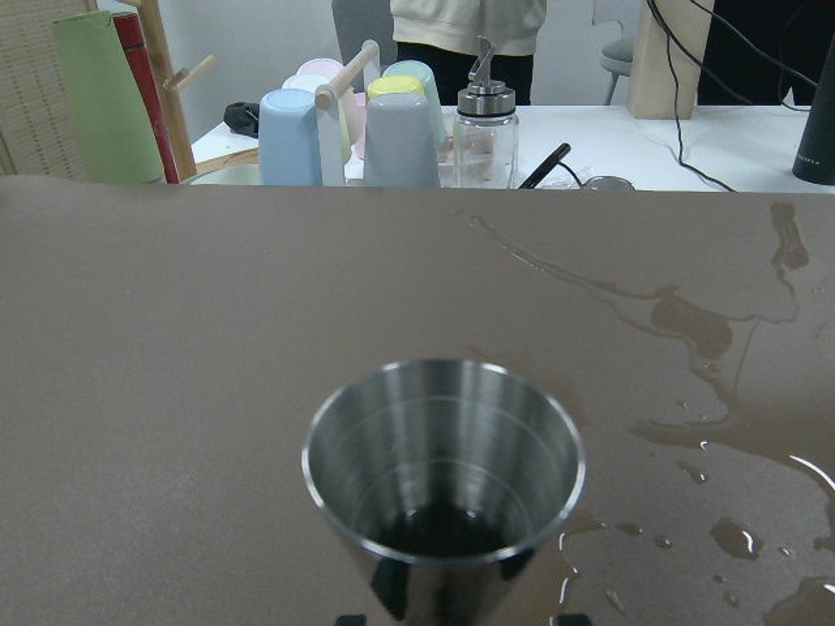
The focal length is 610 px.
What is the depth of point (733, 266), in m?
0.388
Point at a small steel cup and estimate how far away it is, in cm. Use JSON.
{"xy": [444, 476], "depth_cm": 12.9}
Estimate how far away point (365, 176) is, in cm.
56.4
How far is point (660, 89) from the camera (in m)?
1.005
